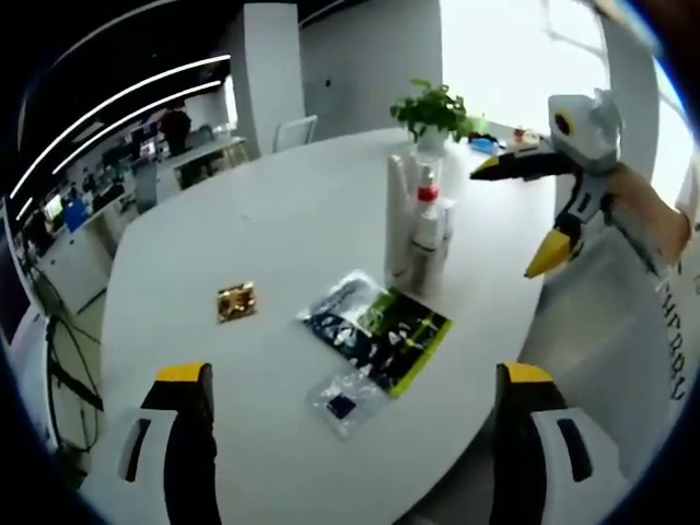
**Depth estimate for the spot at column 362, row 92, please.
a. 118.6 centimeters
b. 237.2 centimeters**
b.

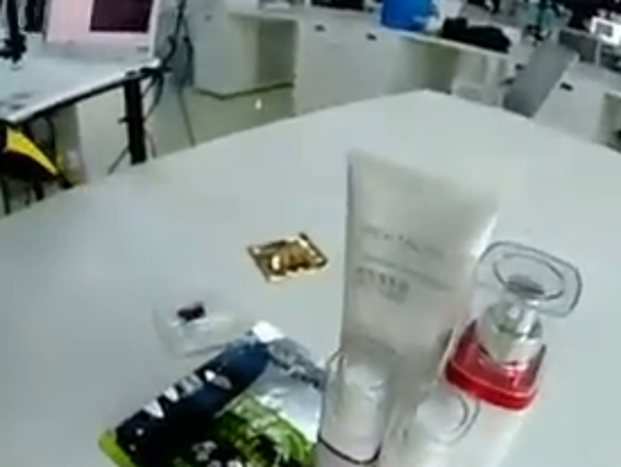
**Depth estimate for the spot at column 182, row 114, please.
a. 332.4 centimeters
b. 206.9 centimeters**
a.

